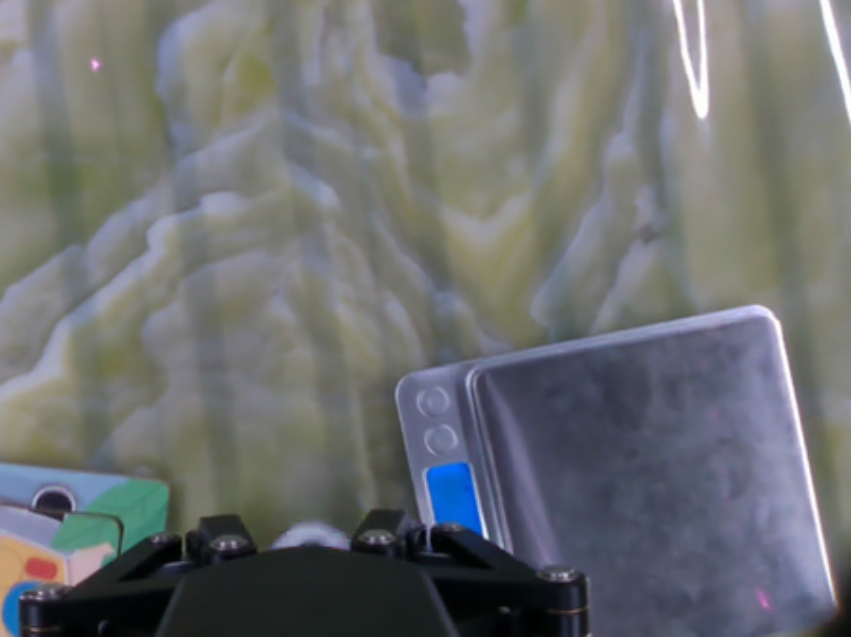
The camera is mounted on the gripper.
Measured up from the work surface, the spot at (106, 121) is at 0.0 centimeters.
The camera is 28.3 centimeters above the work surface.
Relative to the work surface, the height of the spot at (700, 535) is 1.5 centimeters.
